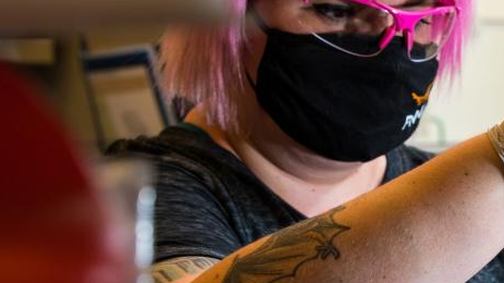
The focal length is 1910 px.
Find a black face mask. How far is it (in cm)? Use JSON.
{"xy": [343, 94], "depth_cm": 117.1}
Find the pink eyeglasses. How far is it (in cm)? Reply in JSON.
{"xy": [364, 21], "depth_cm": 117.0}
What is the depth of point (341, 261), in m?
0.98
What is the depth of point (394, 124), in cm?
118.9
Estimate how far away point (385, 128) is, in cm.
118.6
